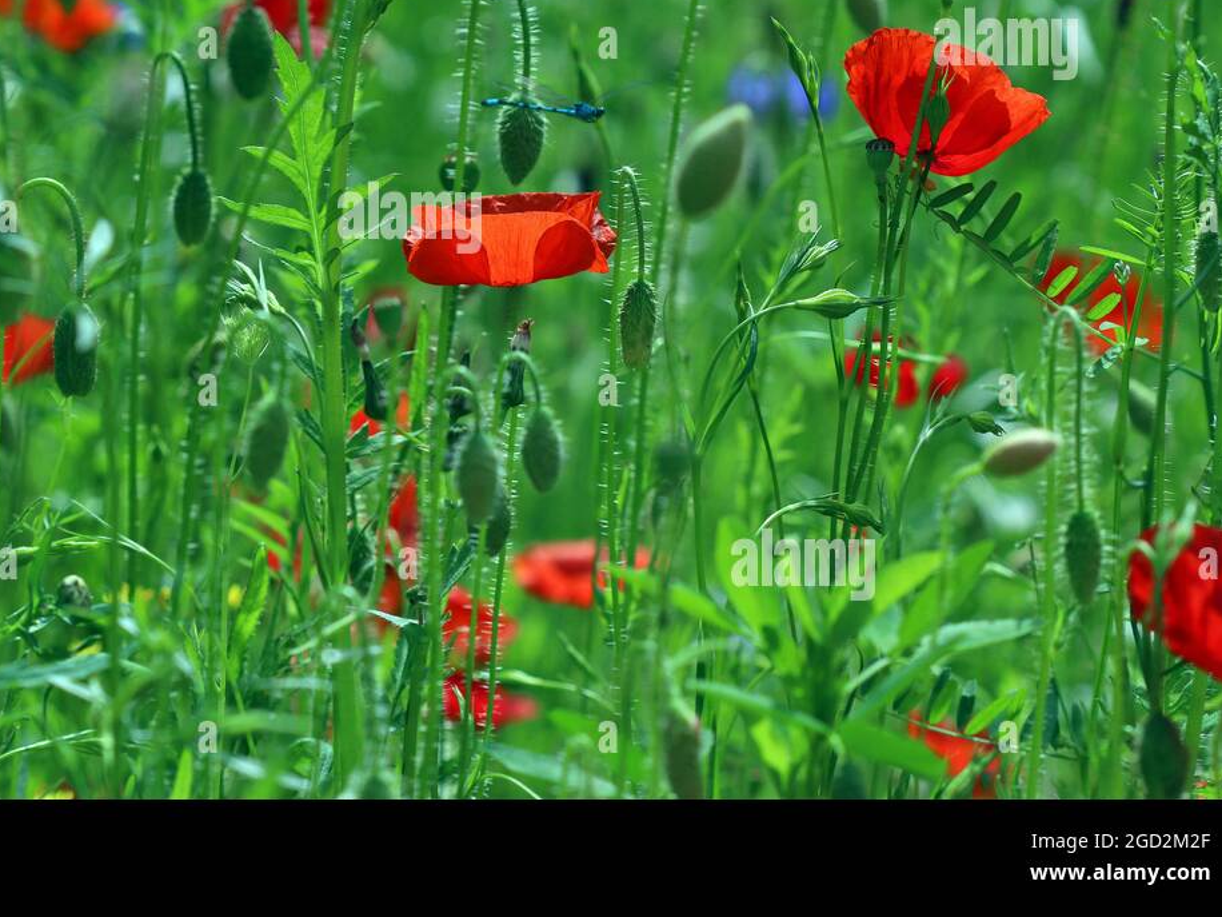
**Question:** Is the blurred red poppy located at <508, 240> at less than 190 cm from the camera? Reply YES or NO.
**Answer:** YES

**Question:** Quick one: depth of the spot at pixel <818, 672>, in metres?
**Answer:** About 0.76 m.

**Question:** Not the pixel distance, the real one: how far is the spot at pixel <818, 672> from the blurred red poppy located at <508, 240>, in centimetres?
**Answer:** Best guess: 16 cm.

